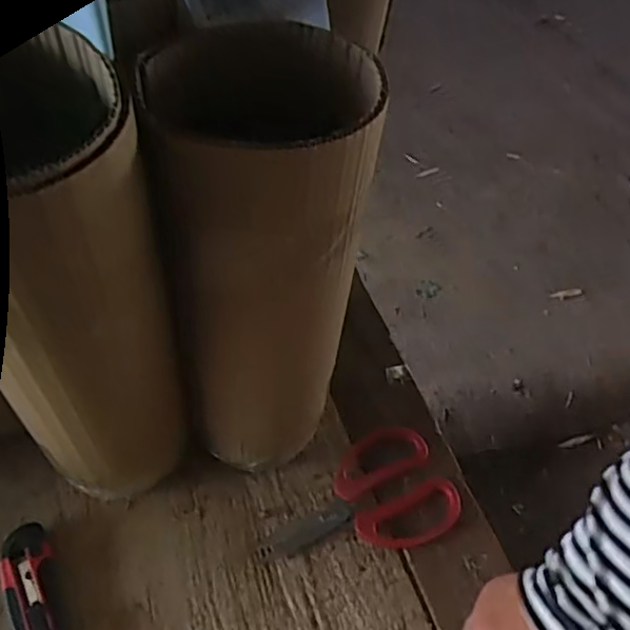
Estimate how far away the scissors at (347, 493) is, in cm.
58.3
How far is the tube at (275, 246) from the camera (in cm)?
46.3
